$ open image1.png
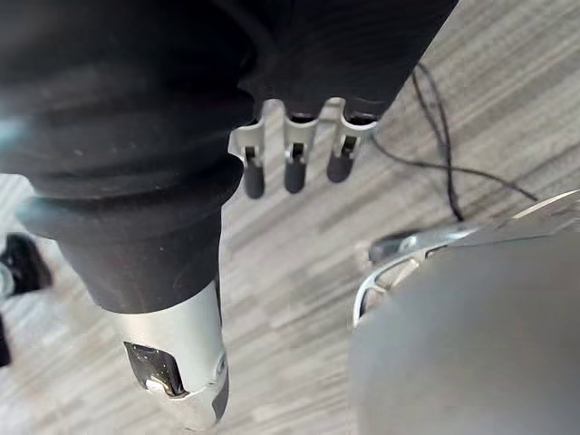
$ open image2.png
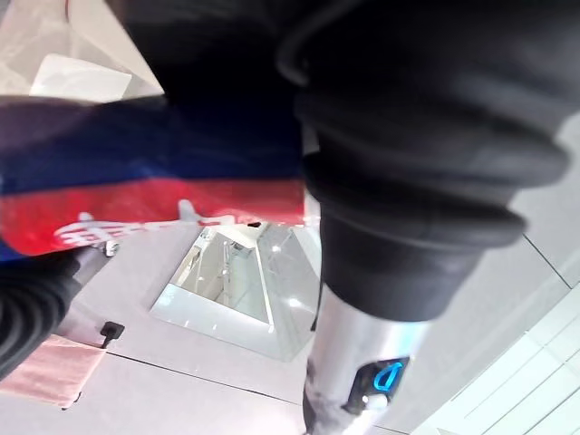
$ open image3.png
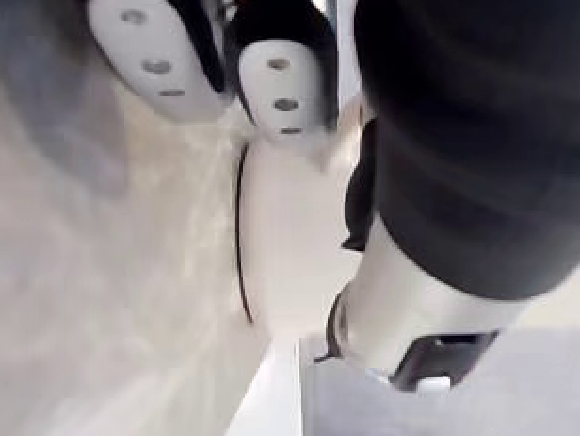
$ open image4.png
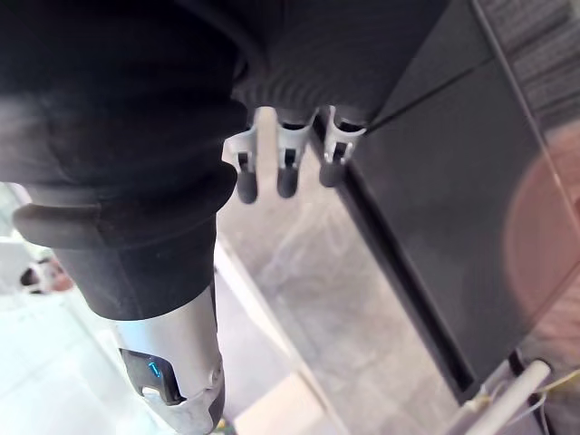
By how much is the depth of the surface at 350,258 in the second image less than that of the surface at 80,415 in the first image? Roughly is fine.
0.80 meters
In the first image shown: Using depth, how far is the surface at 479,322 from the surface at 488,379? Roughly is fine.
0.03 meters
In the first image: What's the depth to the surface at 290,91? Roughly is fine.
0.08 meters
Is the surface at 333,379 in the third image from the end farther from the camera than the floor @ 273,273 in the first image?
no
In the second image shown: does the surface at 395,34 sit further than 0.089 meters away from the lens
no
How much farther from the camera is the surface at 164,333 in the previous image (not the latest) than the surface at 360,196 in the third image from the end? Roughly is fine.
0.09 meters
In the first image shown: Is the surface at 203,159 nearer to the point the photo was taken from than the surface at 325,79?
yes
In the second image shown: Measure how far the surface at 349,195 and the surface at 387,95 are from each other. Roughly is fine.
0.02 meters
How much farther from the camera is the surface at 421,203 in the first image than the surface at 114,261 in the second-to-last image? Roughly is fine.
0.41 meters
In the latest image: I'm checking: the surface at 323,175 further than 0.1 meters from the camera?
yes
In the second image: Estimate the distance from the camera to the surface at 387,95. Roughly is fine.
0.05 meters
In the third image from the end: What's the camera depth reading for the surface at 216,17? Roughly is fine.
0.08 meters
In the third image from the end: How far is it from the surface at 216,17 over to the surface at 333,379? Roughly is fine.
0.17 meters
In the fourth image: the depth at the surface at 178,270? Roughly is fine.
0.07 meters
